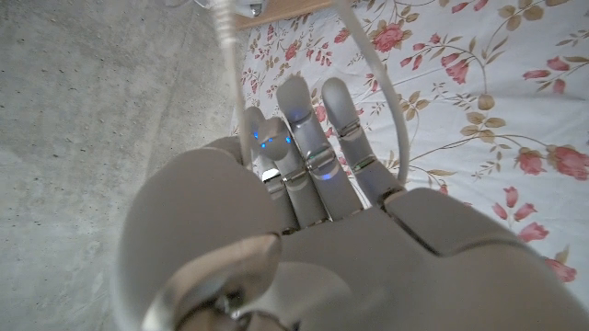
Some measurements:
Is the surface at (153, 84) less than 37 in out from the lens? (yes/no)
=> Yes
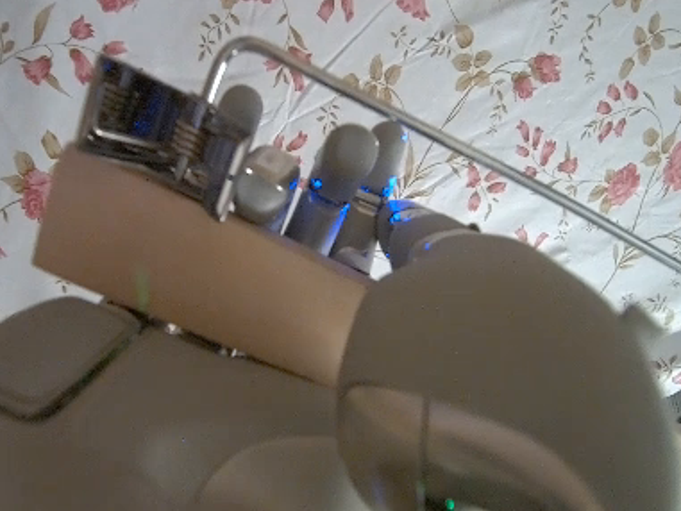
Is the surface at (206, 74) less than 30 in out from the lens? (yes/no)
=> Yes
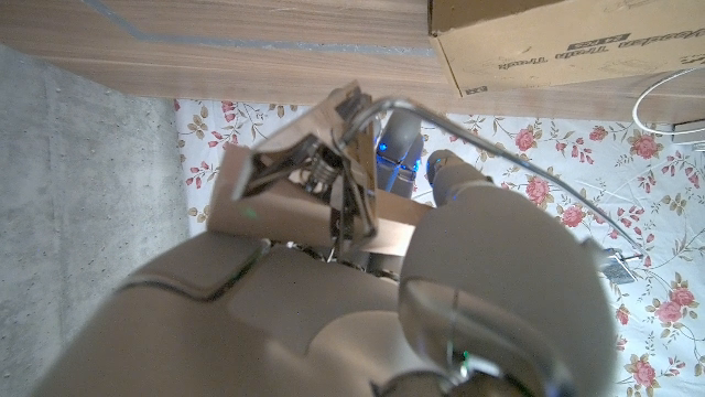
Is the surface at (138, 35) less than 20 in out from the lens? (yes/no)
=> Yes
